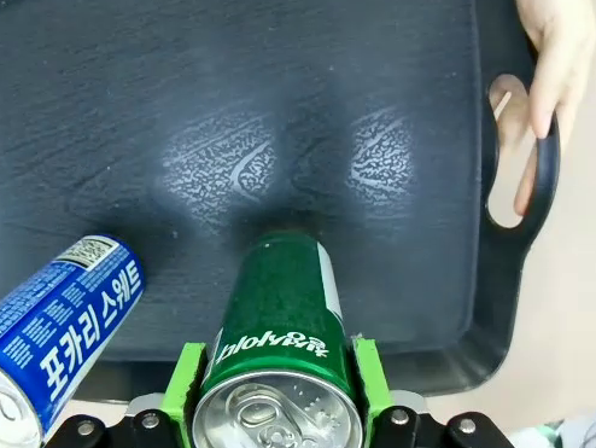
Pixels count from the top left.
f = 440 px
(1) Which has the larger depth value, the spot at pixel (255, 53) or the green can at (278, 325)?
Solution: spot at pixel (255, 53)
(2) From where this photo was taken, how far away is the spot at pixel (114, 180) (cm)? Roughly is fine. Number only.
Solution: 26
(3) Tell me how far into the scene the spot at pixel (136, 11) sits, measured from the camera. (Unit: cm) Roughly is fine. Number only.
Solution: 23
(4) Which is nearer in depth, the spot at pixel (210, 371) or the spot at pixel (244, 180)?
Solution: spot at pixel (210, 371)
(5) From the camera, how far is the spot at pixel (583, 300) (cm)? Roughly is fine. Number only.
Solution: 46
